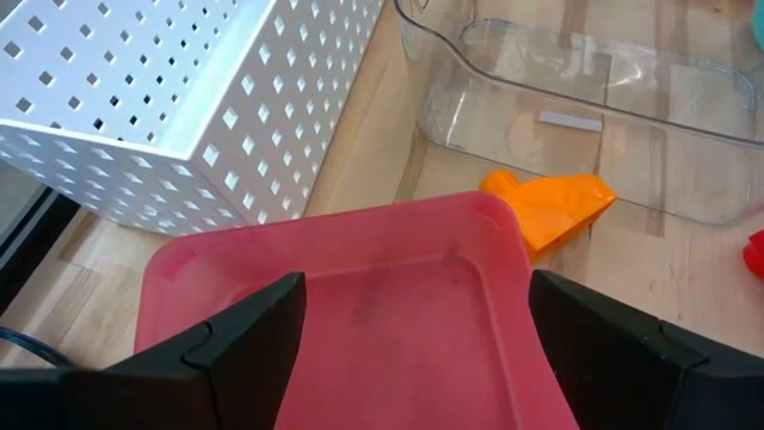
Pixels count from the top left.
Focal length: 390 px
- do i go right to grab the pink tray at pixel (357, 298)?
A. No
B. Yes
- A
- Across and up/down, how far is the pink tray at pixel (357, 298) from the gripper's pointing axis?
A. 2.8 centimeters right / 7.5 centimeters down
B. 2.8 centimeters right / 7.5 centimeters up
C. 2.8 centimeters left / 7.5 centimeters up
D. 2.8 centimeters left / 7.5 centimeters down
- D
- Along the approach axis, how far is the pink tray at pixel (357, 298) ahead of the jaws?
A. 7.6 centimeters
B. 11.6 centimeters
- B
